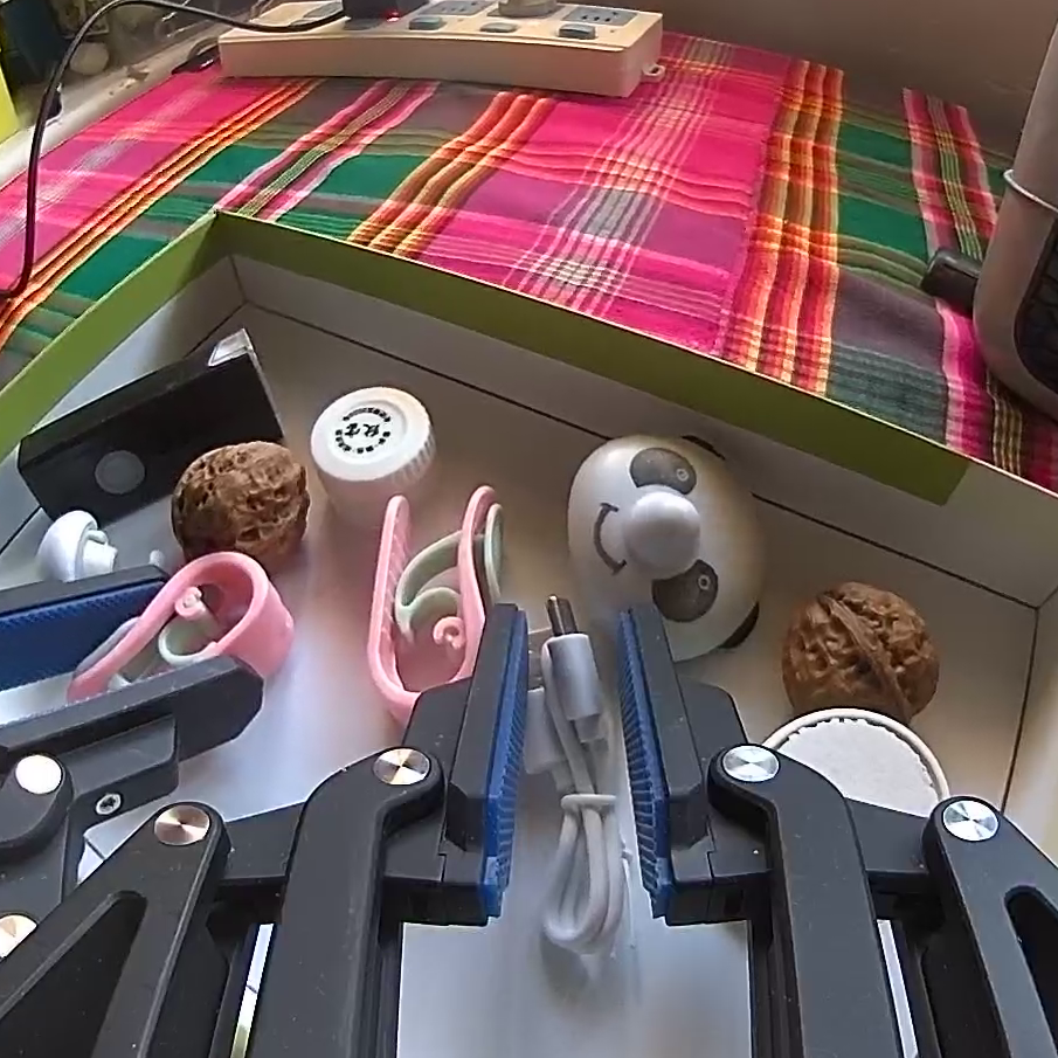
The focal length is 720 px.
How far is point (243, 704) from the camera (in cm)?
11.3
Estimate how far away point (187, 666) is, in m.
0.107
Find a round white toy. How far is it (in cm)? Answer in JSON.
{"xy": [663, 525], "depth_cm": 12.4}
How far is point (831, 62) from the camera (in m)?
0.397
